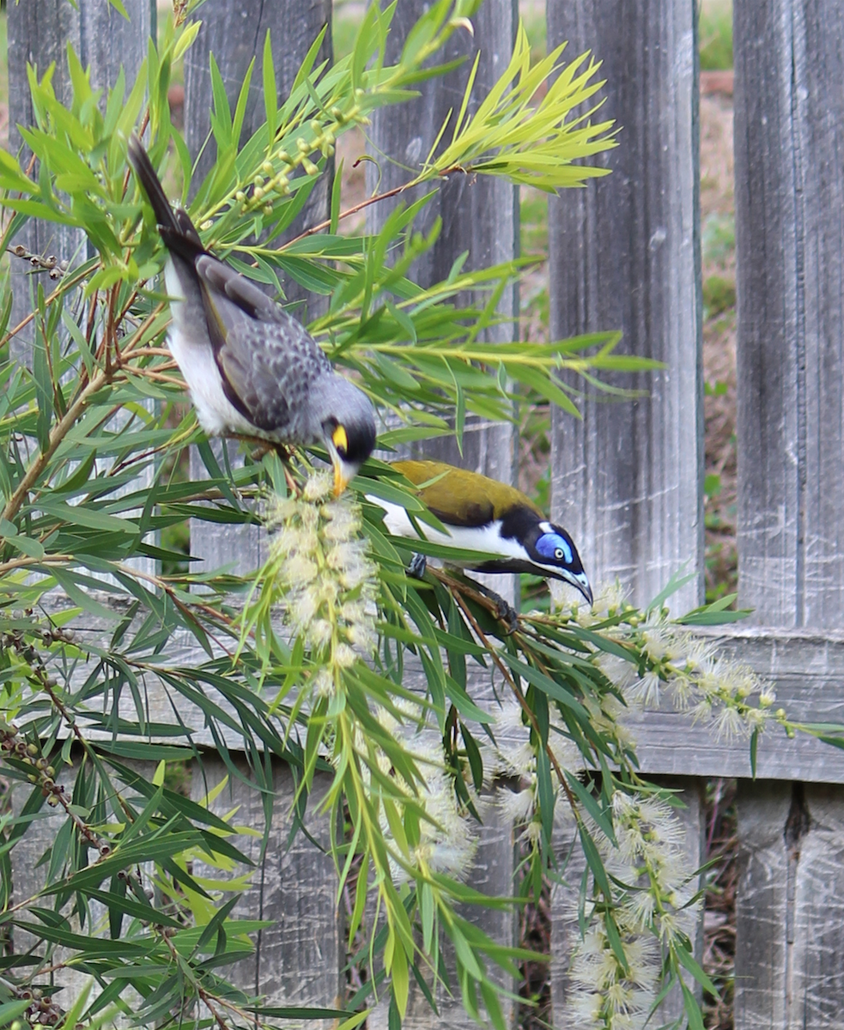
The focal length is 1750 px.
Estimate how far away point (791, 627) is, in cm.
159.3
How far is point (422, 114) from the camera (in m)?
1.626
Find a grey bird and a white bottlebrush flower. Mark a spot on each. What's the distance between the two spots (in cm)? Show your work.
Grey bird: pixel (250, 351), depth ≈ 111.0 cm
White bottlebrush flower: pixel (325, 572), depth ≈ 91.6 cm
Offset across the image ≈ 14.6 cm
Depth offset = 111.0 − 91.6 = 19.4 cm
Distance = √(offset across the image² + depth offset²) = √(14.6² + 19.4²) = 24.3 cm
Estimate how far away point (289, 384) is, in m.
1.106
